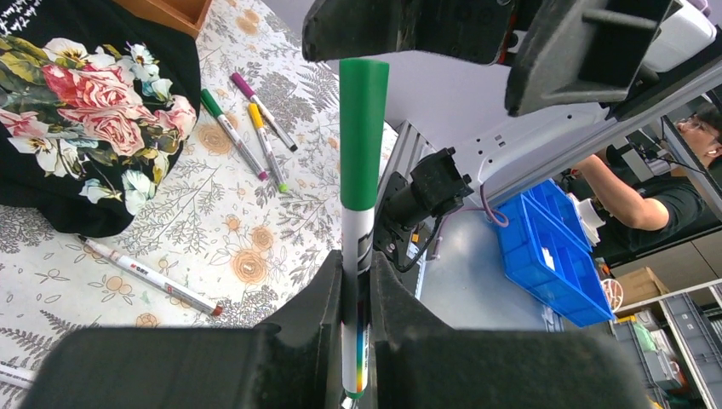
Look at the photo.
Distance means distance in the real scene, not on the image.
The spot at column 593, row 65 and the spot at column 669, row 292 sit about 185.5 in from each other.
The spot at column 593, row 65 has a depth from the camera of 5.0 in.
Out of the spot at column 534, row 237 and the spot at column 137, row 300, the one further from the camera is the spot at column 534, row 237.
